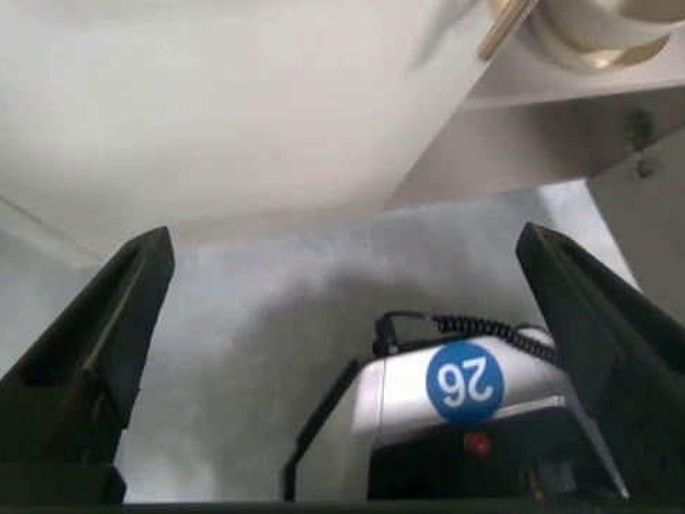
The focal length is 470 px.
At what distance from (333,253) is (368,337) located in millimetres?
154

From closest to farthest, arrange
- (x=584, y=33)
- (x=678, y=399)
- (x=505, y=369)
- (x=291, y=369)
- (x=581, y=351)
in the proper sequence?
(x=678, y=399)
(x=581, y=351)
(x=584, y=33)
(x=505, y=369)
(x=291, y=369)

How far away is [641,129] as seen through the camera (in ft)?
2.298

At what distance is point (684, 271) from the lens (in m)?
0.708

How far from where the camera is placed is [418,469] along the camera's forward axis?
1.806 feet

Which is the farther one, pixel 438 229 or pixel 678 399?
pixel 438 229

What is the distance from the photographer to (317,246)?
774 millimetres

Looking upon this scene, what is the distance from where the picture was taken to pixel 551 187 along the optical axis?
872 mm

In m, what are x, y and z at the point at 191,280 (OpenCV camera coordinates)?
(-0.243, 0.038, 0.740)

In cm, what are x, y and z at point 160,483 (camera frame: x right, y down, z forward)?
(-28.4, 35.3, 70.2)

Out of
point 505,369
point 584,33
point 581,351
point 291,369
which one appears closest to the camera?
point 581,351

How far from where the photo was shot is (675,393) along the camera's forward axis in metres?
0.088

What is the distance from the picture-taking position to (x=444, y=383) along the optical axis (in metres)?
0.574

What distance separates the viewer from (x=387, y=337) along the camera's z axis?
1.996 feet

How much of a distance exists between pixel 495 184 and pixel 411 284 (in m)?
0.212

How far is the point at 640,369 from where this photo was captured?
0.095 metres

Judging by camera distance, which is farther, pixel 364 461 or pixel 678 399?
pixel 364 461

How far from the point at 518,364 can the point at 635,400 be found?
1.747ft

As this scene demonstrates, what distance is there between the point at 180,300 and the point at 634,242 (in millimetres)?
739

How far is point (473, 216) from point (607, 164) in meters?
0.217

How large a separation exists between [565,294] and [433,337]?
50.7cm

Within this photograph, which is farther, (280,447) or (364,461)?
(280,447)

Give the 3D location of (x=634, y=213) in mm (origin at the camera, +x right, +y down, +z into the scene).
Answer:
(457, -68, 756)
